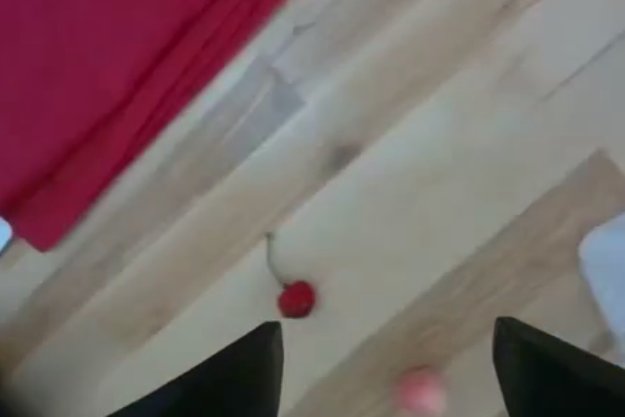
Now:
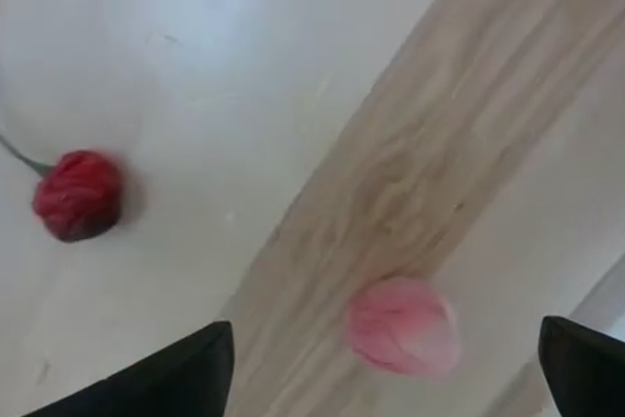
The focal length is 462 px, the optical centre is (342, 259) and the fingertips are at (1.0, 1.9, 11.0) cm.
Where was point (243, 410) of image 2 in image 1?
out of view
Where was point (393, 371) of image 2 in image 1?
[412, 412]
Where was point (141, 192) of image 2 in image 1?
[319, 303]
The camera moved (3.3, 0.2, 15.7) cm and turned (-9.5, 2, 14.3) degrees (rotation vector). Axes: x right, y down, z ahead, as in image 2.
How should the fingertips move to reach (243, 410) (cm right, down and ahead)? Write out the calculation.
Match in image 1: out of view, so can't triangulate
Depth by eye ≈ 14.7 cm
Right of the camera = (x - centre x) · depth / focal length = (243 - 342) · 14.7 / 462 = -3.1 cm
Down from the camera = (y - centre y) · depth / focal length = (410 - 259) · 14.7 / 462 = 4.8 cm
From the fingertips = (right, down, depth) - fingertips = (-3.1, 4.8, 14.7) - (1.0, 1.9, 11.0) = (-4.1, 2.9, 3.7) cm
Between the fingers? no
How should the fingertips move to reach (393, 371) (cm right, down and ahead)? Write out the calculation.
Match in image 1: (412, 412)
Lens distortion: small
Corrected for the turn = (412, 412) rotated by (9.5, -2, -14.3) degrees = (418, 312)
Shift in y = 312 - 371 = -59 px
Pixels from centre = 312 - 259 = 53 px
Depth = (focal length · move down - pixels from centre · move ahead) / shift = (462 · 0.2 - 53 · 15.7) / (-59) = (92.4 - 832.1) / (-59) = -739.7 / (-59) = 12.5 cm
Right of the camera = (x - centre x) · depth / focal length = (393 - 342) · 12.5 / 462 = 1.4 cm
Down from the camera = (y - centre y) · depth / focal length = (371 - 259) · 12.5 / 462 = 3.0 cm
From the fingertips = (right, down, depth) - fingertips = (1.4, 3.0, 12.5) - (1.0, 1.9, 11.0) = (0.4, 1.1, 1.5) cm
Between the fingers? maybe
